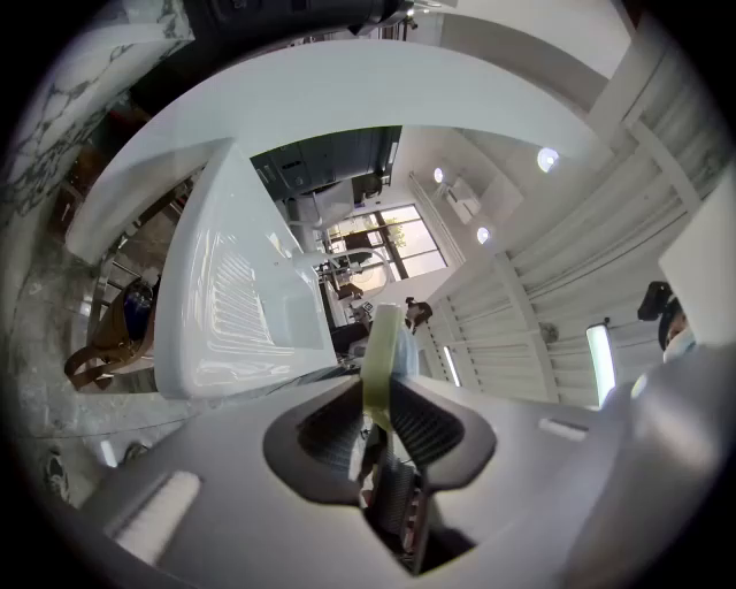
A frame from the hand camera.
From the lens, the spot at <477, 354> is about 3.206 meters away.
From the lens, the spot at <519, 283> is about 1.762 meters away.
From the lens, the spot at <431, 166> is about 5.883 meters away.
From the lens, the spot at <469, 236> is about 5.633 meters away.
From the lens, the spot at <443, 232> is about 5.999 meters away.
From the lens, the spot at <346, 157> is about 0.684 meters away.
